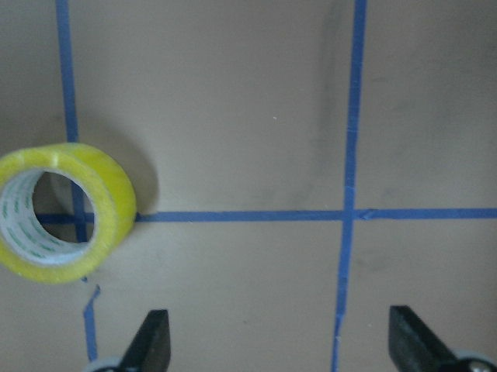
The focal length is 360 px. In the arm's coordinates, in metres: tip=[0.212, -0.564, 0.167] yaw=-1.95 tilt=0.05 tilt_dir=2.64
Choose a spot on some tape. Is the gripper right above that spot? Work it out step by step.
Tape: at (45, 259)
Spot straight below the gripper: (265, 223)
Error right in the picture ≈ -0.184 m
Error up in the picture ≈ -0.019 m
Picture right, in the arm's axes = (cos(yaw), sin(yaw)) = (cos(-1.95), sin(-1.95)) = (-0.370, -0.929)
Picture up, in the arm's axes = (-sin(yaw), cos(yaw)) = (0.929, -0.370)
Move = error right × picture right + error up × picture up = -0.184 × (-0.370, -0.929) + (-0.019) × (0.929, -0.370) = (0.050, 0.178) m
Target = tip + move = (0.212, -0.564) + (0.050, 0.178) = (0.262, -0.386) m
Distance to move = √(0.050² + 0.178²) = 0.185 m
Lined up (within 0.02 m)? 0.185 ≥ 0.02, so no
